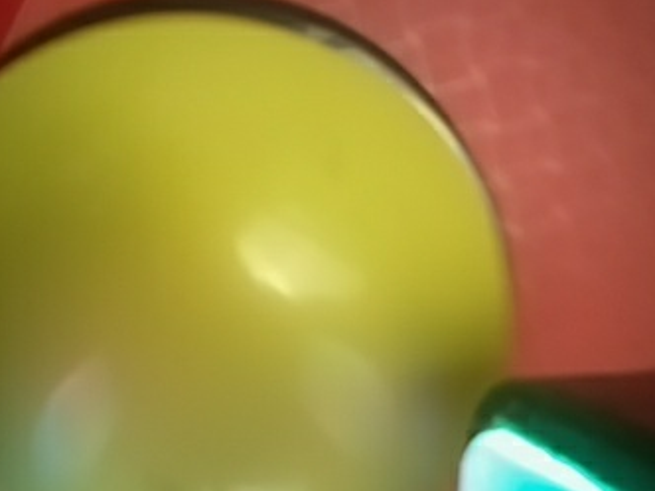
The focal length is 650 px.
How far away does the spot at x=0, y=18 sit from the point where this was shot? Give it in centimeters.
8.9 centimeters
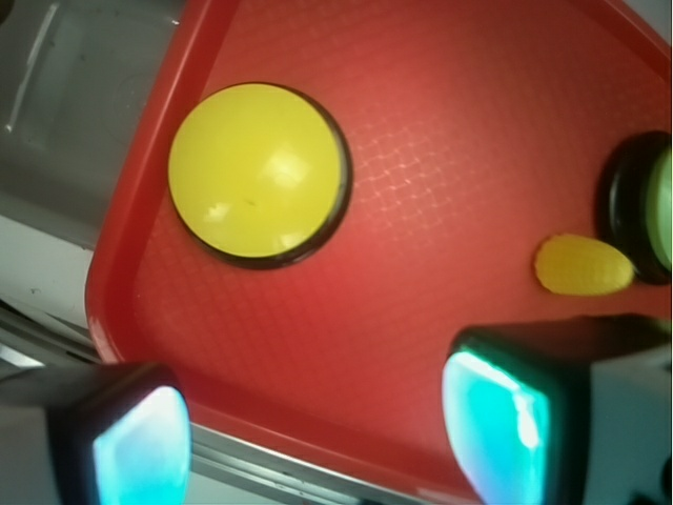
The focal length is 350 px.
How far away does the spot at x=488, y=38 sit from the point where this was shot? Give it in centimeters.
16.5 centimeters
